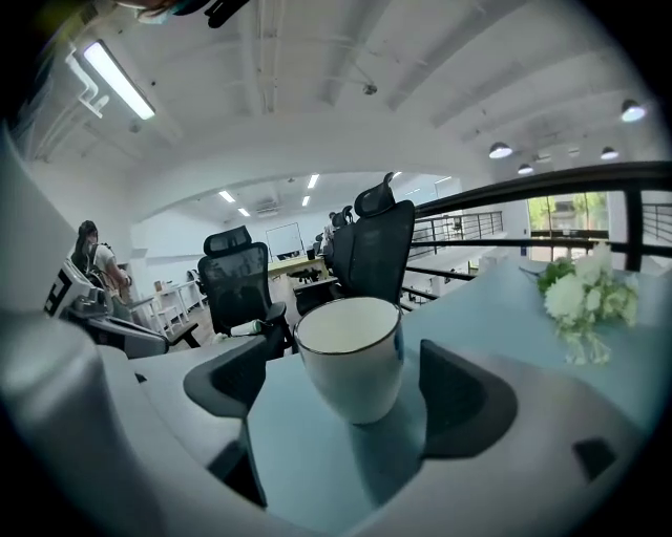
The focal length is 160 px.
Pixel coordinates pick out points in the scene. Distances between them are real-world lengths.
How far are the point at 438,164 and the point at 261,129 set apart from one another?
4.107 m

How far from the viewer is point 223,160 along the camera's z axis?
1959 millimetres

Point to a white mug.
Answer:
(352,357)

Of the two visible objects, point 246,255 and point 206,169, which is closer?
point 246,255

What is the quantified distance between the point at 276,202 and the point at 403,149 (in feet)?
13.271

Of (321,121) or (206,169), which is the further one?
(321,121)

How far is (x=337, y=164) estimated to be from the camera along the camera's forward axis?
2601 mm

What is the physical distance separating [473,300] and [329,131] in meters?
3.347

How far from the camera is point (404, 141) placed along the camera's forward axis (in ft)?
9.429

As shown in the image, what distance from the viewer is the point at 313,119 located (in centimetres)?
226.5

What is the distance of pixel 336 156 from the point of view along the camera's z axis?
8.387 ft

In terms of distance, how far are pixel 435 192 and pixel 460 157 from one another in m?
1.562

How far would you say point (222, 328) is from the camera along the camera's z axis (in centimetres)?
88.7

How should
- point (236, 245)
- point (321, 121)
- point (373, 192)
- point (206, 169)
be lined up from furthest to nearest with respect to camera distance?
point (321, 121)
point (206, 169)
point (236, 245)
point (373, 192)

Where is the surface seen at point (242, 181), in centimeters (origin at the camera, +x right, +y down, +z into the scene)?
(-154.4, -134.7, 216.3)

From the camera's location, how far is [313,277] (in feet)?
5.530

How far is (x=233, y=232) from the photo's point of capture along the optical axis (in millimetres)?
976

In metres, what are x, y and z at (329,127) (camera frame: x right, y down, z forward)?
(-0.154, -2.547, 2.378)
